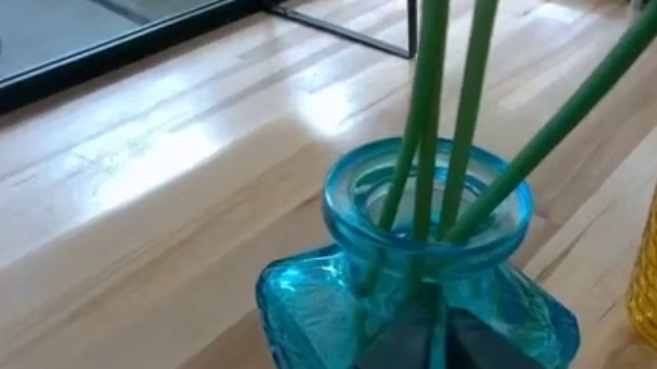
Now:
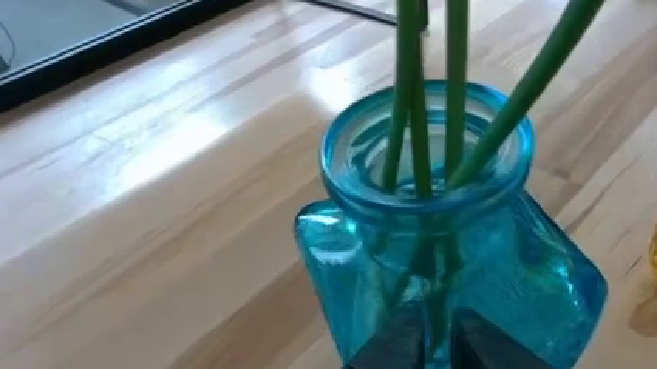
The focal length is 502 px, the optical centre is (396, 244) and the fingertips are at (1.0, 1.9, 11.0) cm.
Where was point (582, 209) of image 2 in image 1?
[560, 250]
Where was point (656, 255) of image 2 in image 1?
[631, 302]
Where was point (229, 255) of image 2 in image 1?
[205, 284]
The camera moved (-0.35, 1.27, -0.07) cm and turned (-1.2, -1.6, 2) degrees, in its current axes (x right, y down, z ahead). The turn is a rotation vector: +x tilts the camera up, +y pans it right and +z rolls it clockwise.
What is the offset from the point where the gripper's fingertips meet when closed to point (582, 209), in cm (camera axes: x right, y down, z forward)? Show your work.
Same point in image 1: (560, 250)
Lens distortion: small
With the camera's turn undone = (560, 250) rotated by (1.2, 1.6, -2) degrees = (576, 233)
Shift in y = 233 − 209 = 24 px
Pixels from centre = 233 − 244 = -11 px
Depth = (focal length × move down − pixels from centre × move ahead) ÷ shift = (502 × 1.27 − (-11) × (-0.07)) ÷ 24 = (637.54 − 0.77) ÷ 24 = 636.77 ÷ 24 = 26.5 cm
Right of the camera = (x − centre x) × depth ÷ focal length = (582 − 396) × 26.5 ÷ 502 = 9.8 cm
Down from the camera = (y − centre y) × depth ÷ focal length = (209 − 244) × 26.5 ÷ 502 = -1.8 cm
From the fingertips = (right, down, depth) − fingertips = (9.8, -1.8, 26.5) − (1.0, 1.9, 11.0) = (8.8, -3.7, 15.5) cm
Would the fingertips close on that exact spot? no
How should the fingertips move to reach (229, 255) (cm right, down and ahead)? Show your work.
Same point in image 1: (205, 284)
Lens distortion: small
With the camera's turn undone = (205, 284) rotated by (1.2, 1.6, -2) degrees = (222, 279)
Shift in y = 279 − 255 = 24 px
Pixels from centre = 279 − 244 = 35 px
Depth = (focal length × move down − pixels from centre × move ahead) ÷ shift = (502 × 1.27 − 35 × (-0.07)) ÷ 24 = (637.54 − (-2.45)) ÷ 24 = 639.99 ÷ 24 = 26.7 cm
Right of the camera = (x − centre x) × depth ÷ focal length = (229 − 396) × 26.7 ÷ 502 = -8.9 cm
Down from the camera = (y − centre y) × depth ÷ focal length = (255 − 244) × 26.7 ÷ 502 = 0.6 cm
From the fingertips = (right, down, depth) − fingertips = (-8.9, 0.6, 26.7) − (1.0, 1.9, 11.0) = (-9.9, -1.3, 15.7) cm
Would the fingertips close on that exact spot? no
